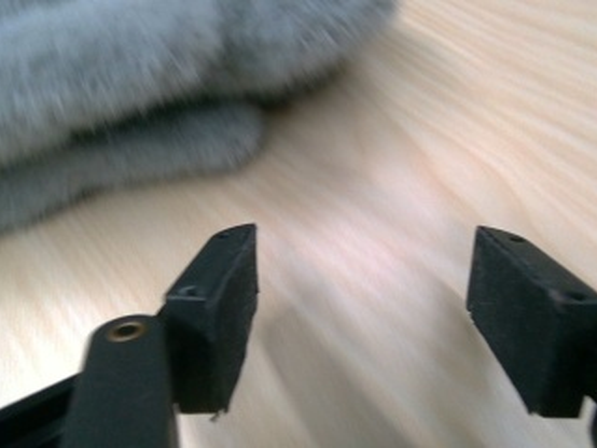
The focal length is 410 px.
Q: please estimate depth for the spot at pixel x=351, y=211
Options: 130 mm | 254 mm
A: 130 mm
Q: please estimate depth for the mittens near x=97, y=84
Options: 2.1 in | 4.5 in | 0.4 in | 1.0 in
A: 4.5 in
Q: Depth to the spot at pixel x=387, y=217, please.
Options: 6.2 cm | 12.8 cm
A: 12.8 cm
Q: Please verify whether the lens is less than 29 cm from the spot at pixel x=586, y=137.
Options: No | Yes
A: Yes
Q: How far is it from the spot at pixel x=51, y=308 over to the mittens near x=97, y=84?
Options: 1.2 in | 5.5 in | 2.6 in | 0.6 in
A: 2.6 in
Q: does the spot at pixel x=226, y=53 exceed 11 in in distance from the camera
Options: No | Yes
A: No
